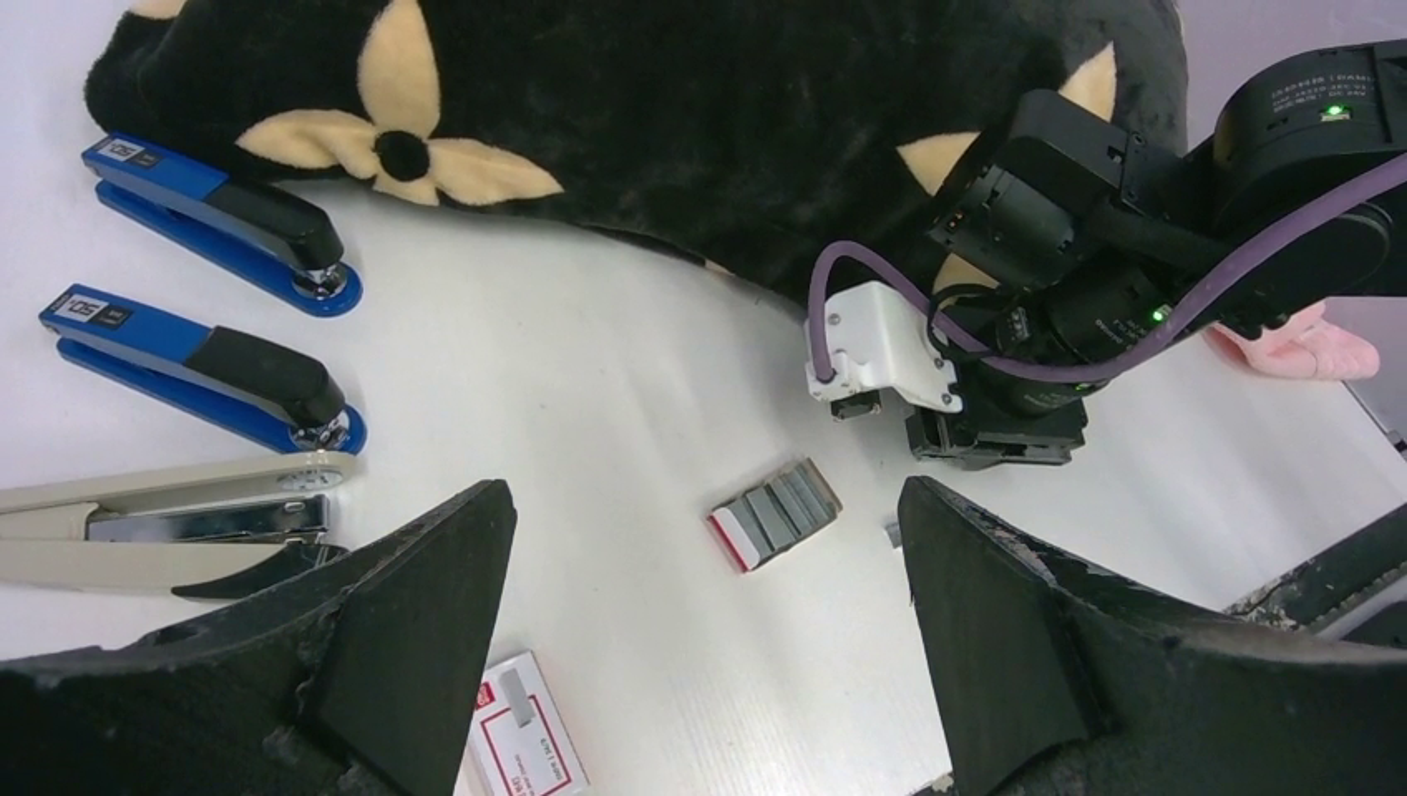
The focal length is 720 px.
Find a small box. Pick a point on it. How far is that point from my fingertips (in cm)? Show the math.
Where the fingertips would meet: at (705, 490), depth ≈ 14.9 cm
Small box: at (515, 703), depth ≈ 33.4 cm
Ahead = object depth - fingertip depth = 33.4 - 14.9 = 18.5 cm
Right of the fingertips ≈ -9.1 cm
Down from the fingertips ≈ 12.4 cm
Distance = √(ahead² + right² + down²) = √(18.5² + (-9.1)² + 12.4²) = 24.1 cm
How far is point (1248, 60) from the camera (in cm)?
70.0
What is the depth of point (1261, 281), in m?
0.244
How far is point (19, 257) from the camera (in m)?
0.375
